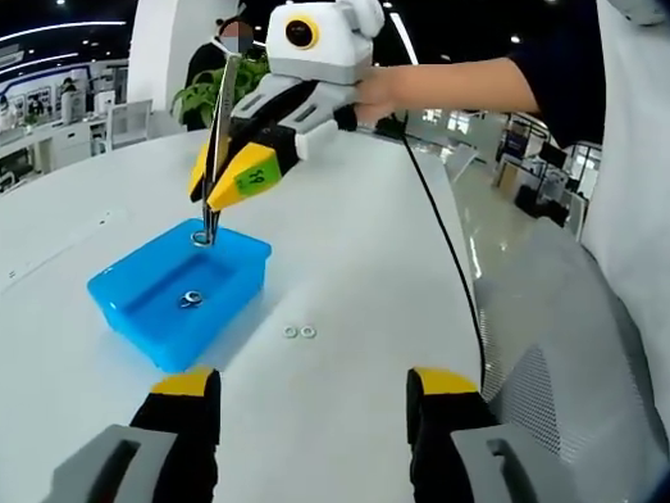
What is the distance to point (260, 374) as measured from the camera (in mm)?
208

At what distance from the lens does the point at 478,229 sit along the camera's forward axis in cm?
309.0

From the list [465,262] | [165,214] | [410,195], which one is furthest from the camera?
[410,195]

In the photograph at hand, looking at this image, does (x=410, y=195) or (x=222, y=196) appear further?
(x=410, y=195)

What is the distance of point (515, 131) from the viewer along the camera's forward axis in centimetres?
462.1

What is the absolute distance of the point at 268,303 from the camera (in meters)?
0.28

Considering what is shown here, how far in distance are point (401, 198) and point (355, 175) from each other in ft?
0.58

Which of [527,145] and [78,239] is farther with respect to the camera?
[527,145]

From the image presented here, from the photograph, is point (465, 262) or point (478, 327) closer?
point (478, 327)

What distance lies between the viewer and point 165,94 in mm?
2158

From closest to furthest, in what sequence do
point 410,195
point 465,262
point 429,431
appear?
point 429,431, point 465,262, point 410,195

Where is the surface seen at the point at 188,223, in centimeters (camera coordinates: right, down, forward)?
(-17.7, -3.4, 29.4)

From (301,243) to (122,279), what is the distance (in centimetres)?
25.4

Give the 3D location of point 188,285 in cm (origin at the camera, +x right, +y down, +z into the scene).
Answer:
(-16.4, 3.9, 27.3)

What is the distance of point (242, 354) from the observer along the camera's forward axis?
22.0cm

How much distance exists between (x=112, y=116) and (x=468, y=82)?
2.56m

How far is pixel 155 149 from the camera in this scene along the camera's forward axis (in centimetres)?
76.3

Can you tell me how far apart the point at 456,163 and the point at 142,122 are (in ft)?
8.40

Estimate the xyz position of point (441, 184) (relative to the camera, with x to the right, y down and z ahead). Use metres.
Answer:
(0.392, -0.243, 0.919)

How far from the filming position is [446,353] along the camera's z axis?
0.869 ft

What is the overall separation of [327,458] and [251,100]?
0.28 meters

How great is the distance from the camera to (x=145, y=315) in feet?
0.72

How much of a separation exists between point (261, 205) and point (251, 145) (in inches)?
13.71
